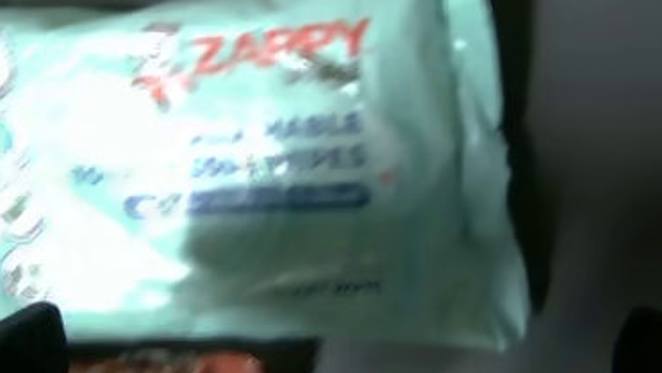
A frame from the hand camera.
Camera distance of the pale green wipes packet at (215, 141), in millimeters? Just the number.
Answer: 109
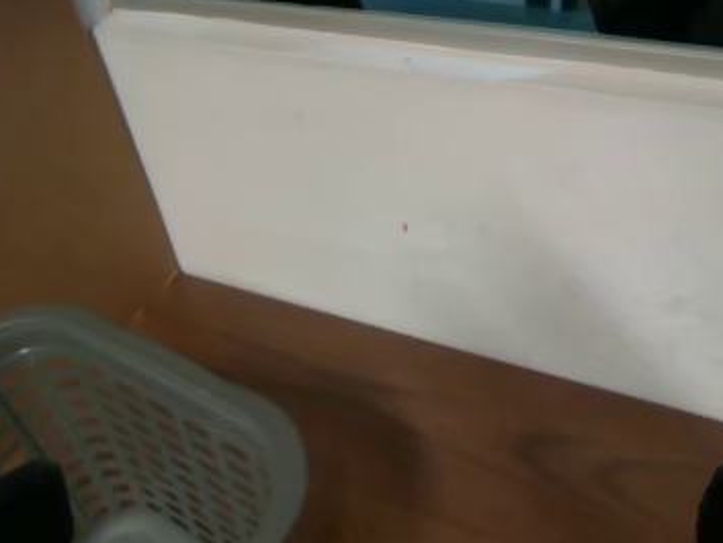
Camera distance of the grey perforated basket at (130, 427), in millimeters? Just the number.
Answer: 543
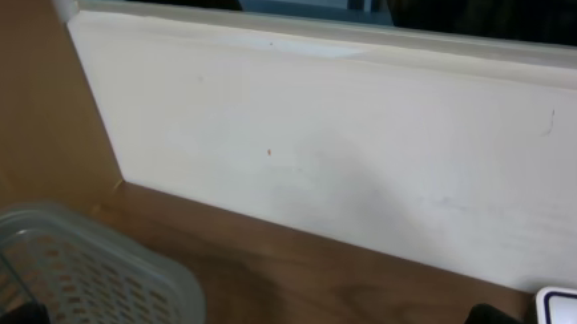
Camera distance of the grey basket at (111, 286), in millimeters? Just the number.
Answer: 477
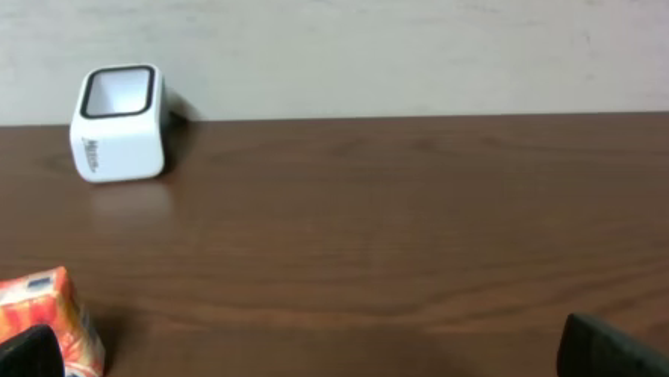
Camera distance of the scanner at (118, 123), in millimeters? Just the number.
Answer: 452
